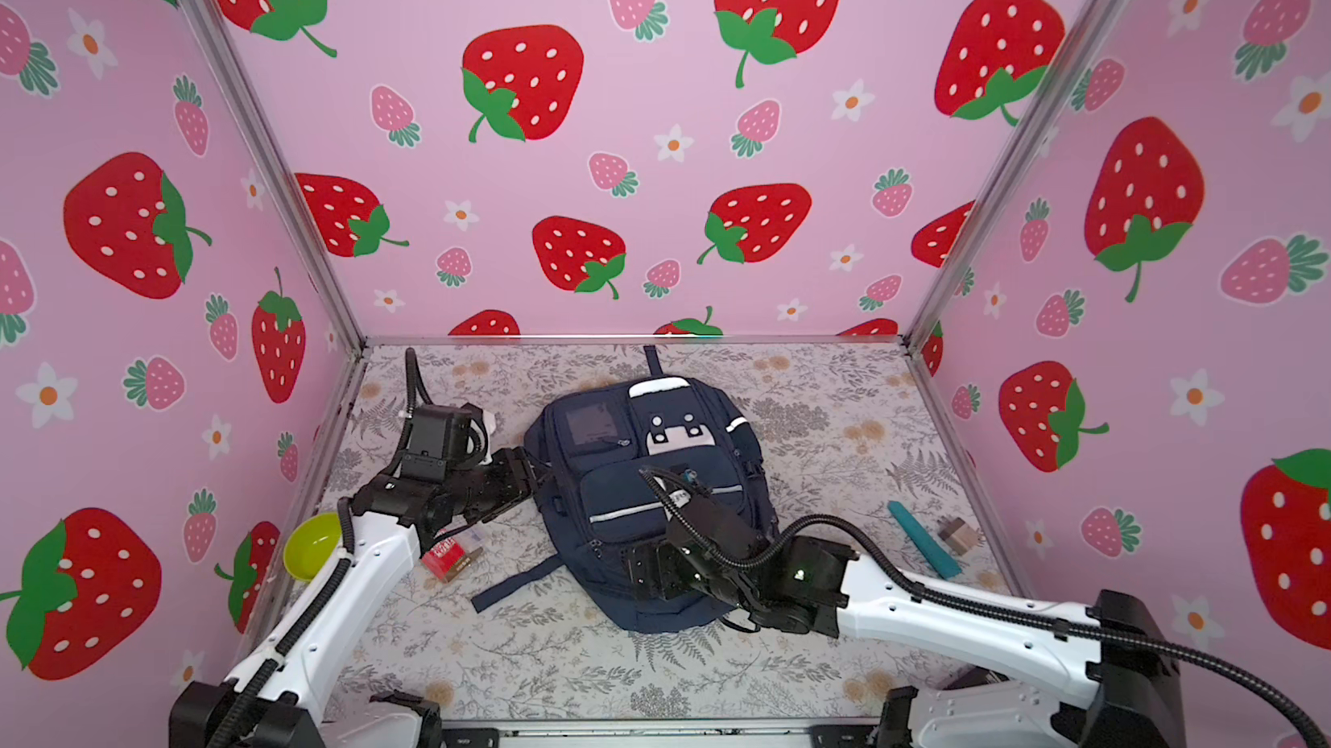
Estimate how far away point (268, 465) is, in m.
1.00
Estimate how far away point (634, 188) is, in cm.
102.4
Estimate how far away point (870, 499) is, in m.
1.00
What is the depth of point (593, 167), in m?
0.99
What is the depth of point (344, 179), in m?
0.99
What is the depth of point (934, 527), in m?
0.97
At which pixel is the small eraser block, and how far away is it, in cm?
(962, 537), 93.4 cm
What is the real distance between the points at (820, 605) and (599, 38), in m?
0.79
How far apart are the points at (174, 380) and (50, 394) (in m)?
0.17
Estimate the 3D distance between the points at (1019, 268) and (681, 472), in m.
0.73
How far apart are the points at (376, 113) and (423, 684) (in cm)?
85.8
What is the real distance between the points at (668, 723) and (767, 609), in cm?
34.5
